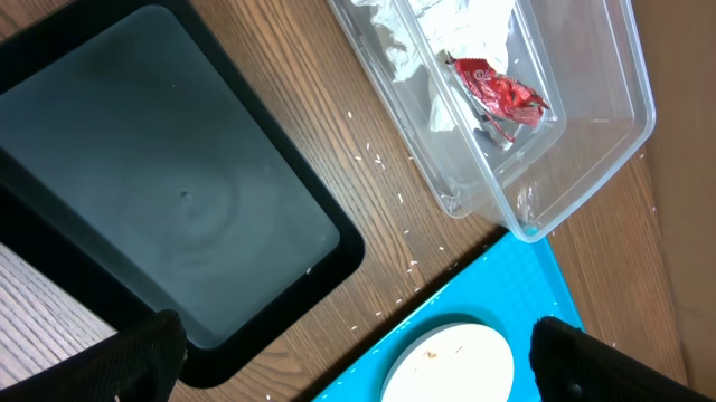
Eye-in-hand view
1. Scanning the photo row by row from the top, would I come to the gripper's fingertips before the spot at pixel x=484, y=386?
yes
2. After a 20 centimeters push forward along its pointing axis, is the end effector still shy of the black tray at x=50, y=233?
no
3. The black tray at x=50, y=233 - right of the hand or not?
no
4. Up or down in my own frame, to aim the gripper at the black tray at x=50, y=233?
down
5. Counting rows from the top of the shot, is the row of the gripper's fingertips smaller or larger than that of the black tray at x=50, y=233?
larger
